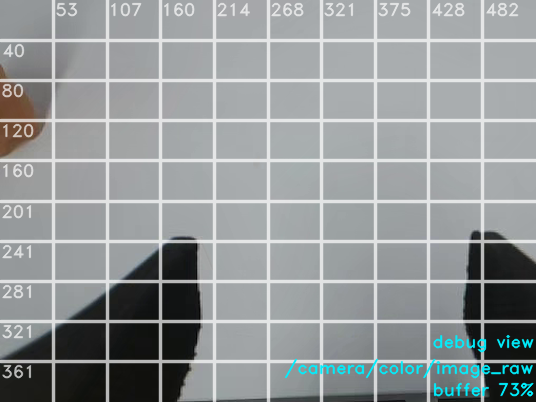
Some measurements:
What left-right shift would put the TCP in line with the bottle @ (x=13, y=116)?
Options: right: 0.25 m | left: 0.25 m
left: 0.25 m
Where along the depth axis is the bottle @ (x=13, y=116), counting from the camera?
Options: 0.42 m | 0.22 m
0.42 m
